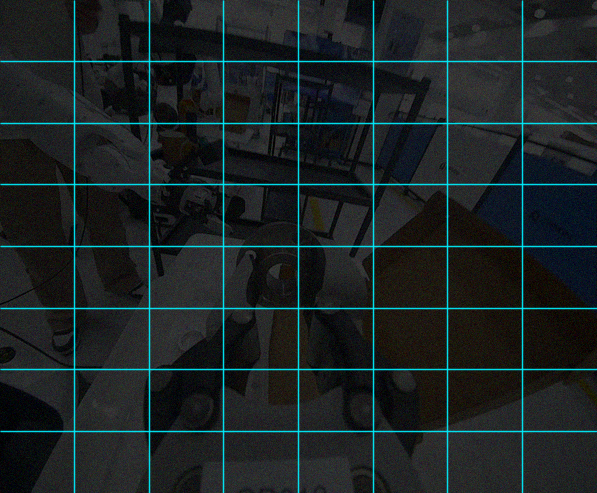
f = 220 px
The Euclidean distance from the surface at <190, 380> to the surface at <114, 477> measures 327 millimeters.
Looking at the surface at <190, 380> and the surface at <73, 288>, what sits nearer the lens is the surface at <190, 380>.
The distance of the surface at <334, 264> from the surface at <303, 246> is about 28 millimeters.
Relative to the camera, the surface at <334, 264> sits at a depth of 103 millimeters.
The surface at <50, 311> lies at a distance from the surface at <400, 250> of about 1209 millimeters.
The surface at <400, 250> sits 451 millimeters from the camera.
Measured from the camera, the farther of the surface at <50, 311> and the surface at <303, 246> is the surface at <50, 311>.
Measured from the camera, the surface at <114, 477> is 224 millimeters away.
